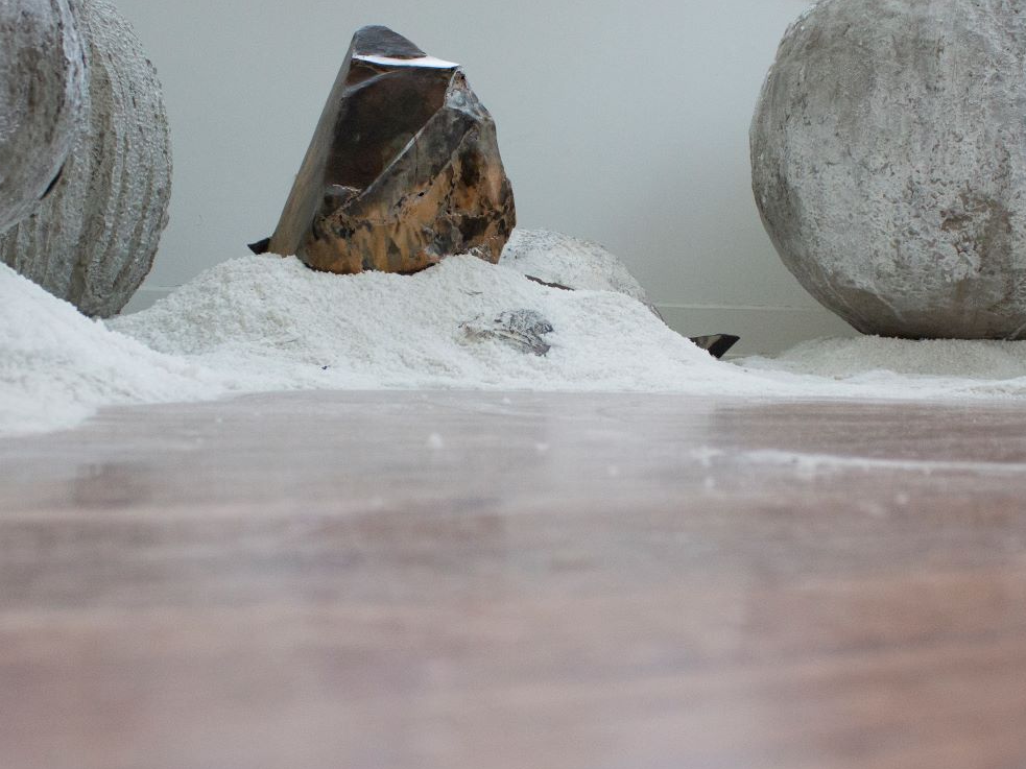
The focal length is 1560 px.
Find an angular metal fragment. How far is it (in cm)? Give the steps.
Pixel: (396, 168)
Edges: (361, 271), (433, 58)
Apparent size = √((433 - 361)² + (271 - 58)²) = 225 px
True size ≈ 30.9 cm
Distance = focal length × true size / apparent size = 1560 × 30.9 / 225 = 214.2 cm
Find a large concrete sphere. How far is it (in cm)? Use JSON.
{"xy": [951, 147], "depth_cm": 232.0}
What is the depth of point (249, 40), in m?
2.710
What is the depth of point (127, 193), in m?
2.104
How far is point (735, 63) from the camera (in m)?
3.070
